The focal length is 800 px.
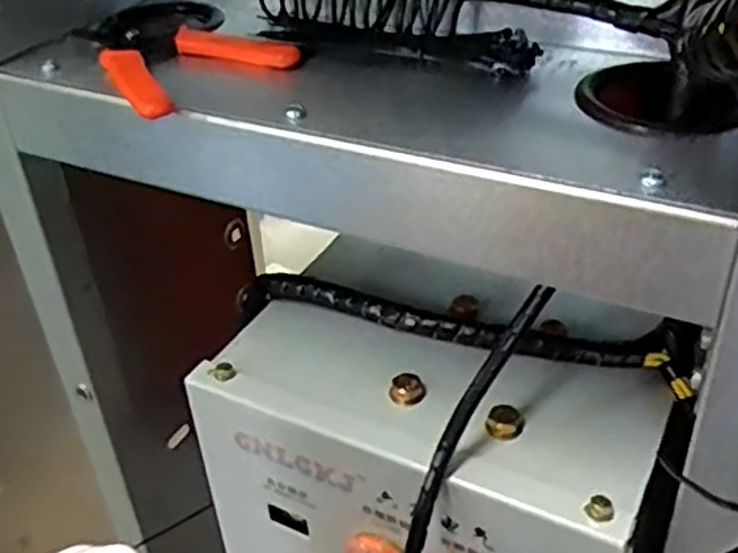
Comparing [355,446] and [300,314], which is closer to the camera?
[355,446]

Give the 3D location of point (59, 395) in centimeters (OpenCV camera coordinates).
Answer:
(-58.4, 22.5, 151.5)

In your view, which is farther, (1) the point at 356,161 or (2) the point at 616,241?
(1) the point at 356,161

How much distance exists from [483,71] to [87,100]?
0.215m

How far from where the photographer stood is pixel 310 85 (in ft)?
1.510

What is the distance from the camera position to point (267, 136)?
39.0 cm

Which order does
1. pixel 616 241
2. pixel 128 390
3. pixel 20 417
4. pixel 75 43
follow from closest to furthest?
pixel 616 241
pixel 75 43
pixel 128 390
pixel 20 417

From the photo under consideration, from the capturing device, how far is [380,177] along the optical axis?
0.371 m

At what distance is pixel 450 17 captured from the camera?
1.500ft

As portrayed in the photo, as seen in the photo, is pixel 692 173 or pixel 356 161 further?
pixel 356 161

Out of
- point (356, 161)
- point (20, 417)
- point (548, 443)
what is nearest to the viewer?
point (356, 161)

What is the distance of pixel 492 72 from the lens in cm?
42.4

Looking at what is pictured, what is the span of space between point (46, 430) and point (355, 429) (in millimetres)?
1297

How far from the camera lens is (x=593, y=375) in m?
0.479

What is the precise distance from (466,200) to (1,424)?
4.886 ft

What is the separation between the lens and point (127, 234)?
2.158 ft

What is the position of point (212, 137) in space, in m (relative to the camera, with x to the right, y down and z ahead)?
(-0.079, -0.070, 0.404)

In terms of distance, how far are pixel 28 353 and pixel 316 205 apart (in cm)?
123.0

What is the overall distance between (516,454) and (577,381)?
0.071m

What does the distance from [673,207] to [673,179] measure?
1.8 centimetres

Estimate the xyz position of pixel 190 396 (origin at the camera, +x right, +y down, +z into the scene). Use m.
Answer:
(-0.111, 0.075, 0.498)

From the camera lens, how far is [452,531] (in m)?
0.446

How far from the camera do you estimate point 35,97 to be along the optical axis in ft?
1.493
